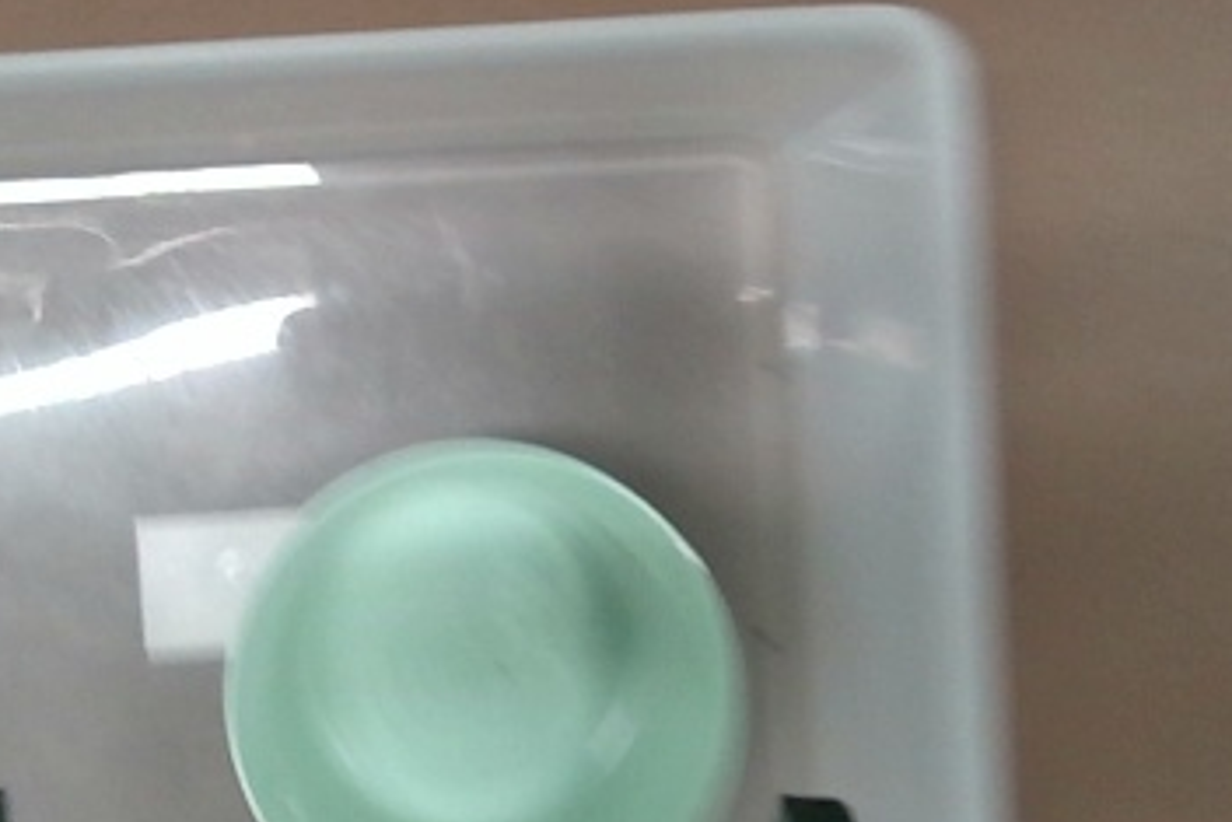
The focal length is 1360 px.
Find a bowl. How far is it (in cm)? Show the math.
Position in the image: (488, 694)
Endpoints: (225, 697), (747, 697)
Size in the image = 747 - 225 = 522 px
Physical size ≈ 13.5 cm
Depth = focal length · physical size / size in the image = 1360 · 13.5 / 522 = 35.2 cm
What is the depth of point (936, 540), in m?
0.284
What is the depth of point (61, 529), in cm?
36.2
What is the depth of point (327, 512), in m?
0.364
